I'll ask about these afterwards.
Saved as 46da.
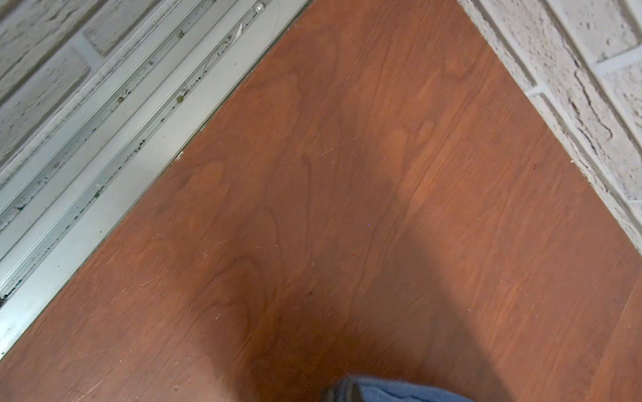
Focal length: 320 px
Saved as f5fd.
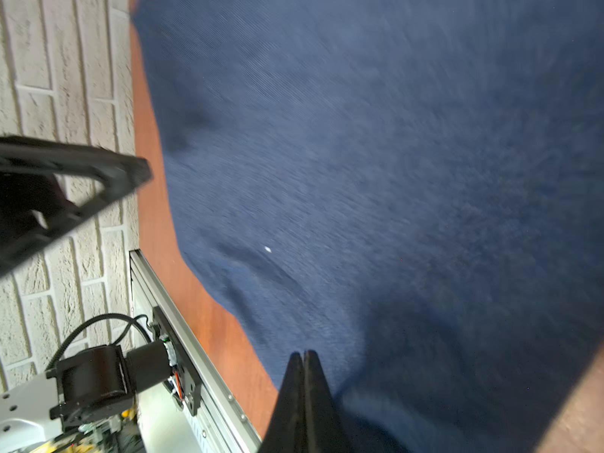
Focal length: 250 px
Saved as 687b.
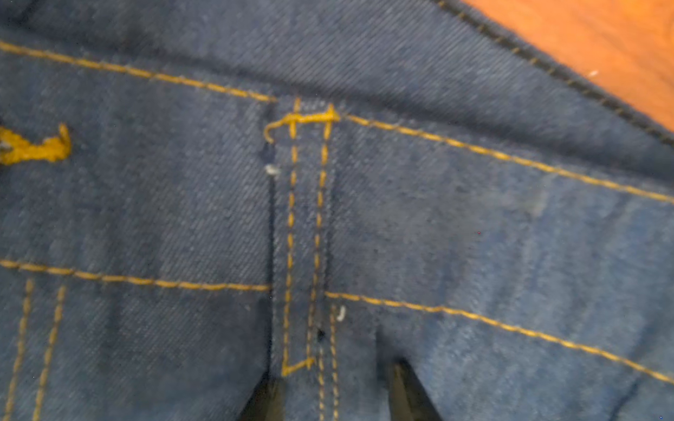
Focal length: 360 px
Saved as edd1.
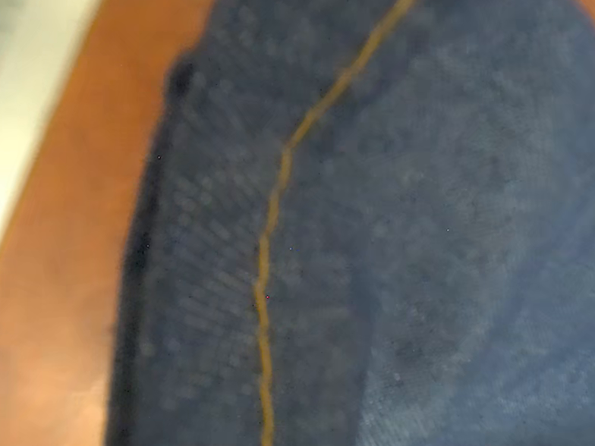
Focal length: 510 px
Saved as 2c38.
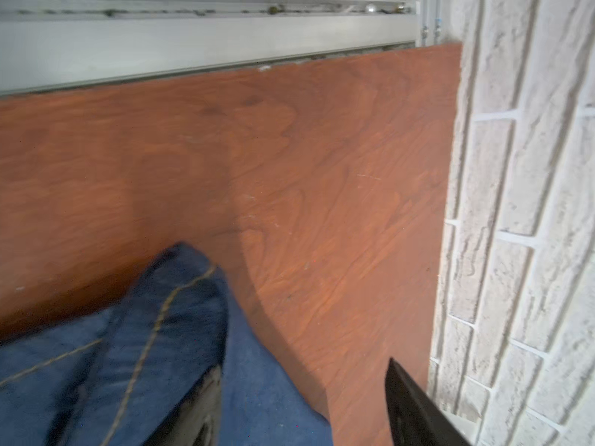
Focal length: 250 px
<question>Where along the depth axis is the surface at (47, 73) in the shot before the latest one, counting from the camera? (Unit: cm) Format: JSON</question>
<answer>{"answer_cm": 16.9}</answer>
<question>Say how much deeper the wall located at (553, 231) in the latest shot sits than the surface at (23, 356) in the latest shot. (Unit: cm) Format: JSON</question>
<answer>{"answer_cm": 20.6}</answer>
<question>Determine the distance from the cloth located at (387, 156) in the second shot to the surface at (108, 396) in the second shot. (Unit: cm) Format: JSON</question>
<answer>{"answer_cm": 46.3}</answer>
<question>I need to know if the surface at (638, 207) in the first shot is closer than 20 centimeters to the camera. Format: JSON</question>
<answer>{"answer": false}</answer>
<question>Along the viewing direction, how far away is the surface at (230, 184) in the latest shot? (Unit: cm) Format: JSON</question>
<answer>{"answer_cm": 14.5}</answer>
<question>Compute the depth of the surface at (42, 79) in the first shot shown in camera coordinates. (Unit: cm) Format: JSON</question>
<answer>{"answer_cm": 22.5}</answer>
